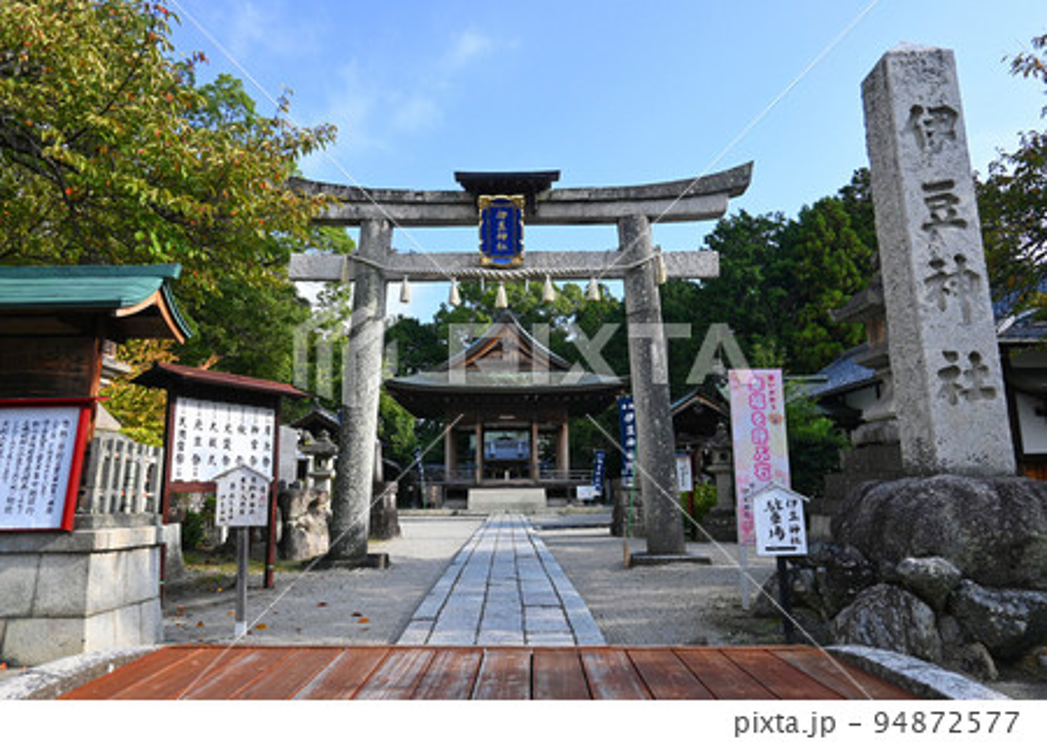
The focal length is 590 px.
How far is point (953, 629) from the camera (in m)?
3.902
